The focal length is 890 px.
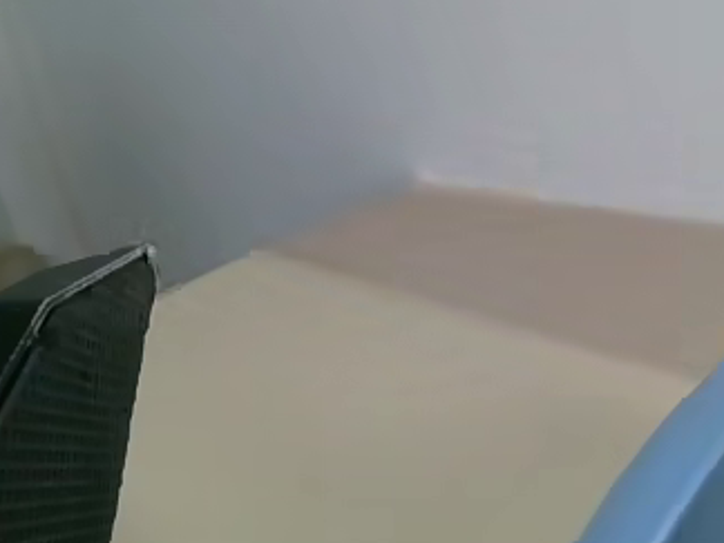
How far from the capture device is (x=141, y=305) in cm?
9.8

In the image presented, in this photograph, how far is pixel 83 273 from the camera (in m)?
0.086

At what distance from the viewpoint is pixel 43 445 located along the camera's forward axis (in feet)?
0.233

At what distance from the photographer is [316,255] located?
77.4 cm

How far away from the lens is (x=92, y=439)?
8.2 centimetres

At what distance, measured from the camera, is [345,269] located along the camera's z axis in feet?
2.400

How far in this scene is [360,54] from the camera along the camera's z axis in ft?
2.740
